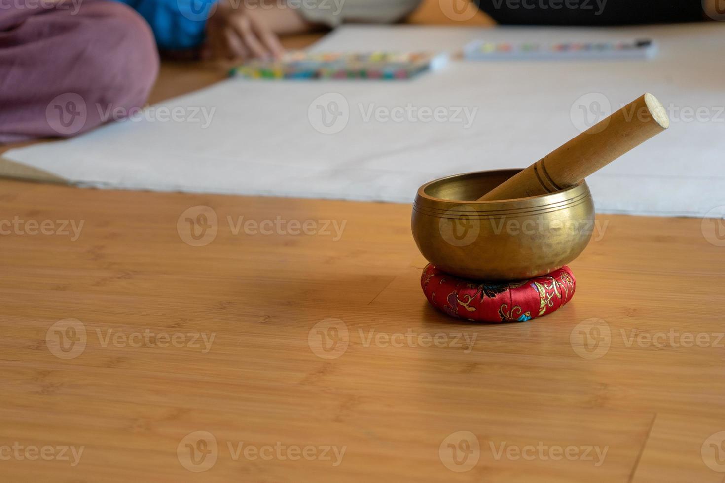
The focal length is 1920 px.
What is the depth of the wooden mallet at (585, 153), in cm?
97.2
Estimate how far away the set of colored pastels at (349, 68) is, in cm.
195.8
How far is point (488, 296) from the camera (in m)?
0.996
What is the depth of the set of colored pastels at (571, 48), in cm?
195.1
